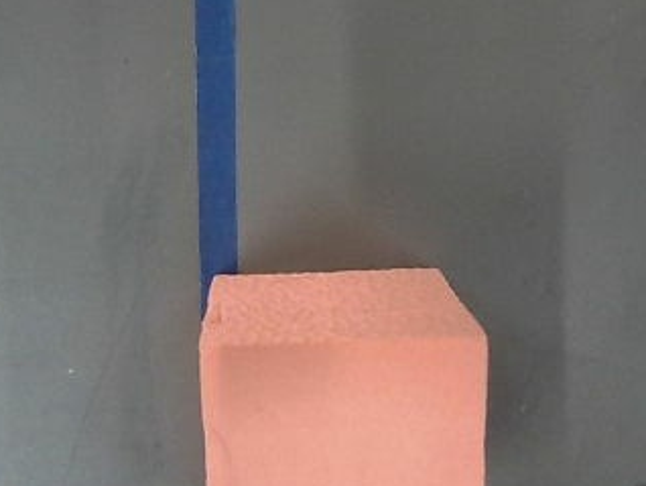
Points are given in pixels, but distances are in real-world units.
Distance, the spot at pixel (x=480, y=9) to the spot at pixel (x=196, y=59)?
7.3 cm
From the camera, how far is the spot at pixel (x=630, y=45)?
24.1 cm
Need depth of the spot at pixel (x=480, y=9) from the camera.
23.7 cm
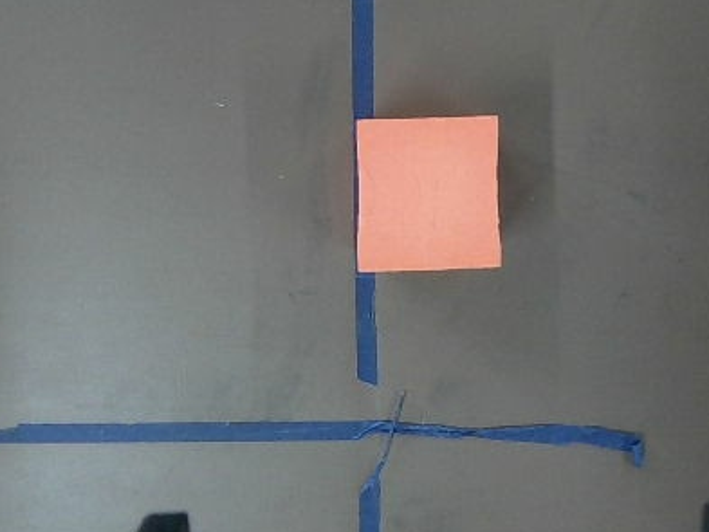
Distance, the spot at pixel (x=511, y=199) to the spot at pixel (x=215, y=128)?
14.6 cm
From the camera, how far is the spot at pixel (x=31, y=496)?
43.3 cm
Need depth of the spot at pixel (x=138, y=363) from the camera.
42.0 cm
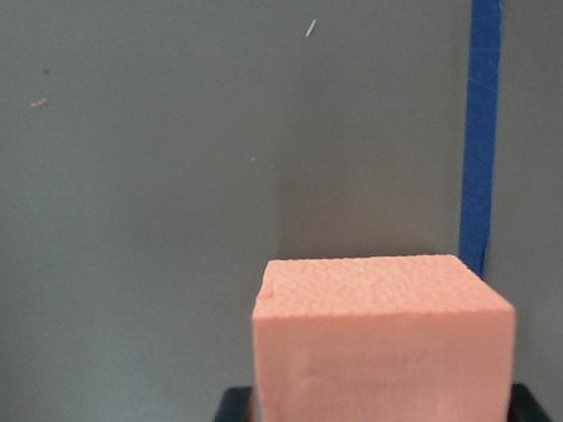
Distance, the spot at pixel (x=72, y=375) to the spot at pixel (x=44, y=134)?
8.0 cm
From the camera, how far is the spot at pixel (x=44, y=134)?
19.4 cm
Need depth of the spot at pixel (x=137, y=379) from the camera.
20.1 cm
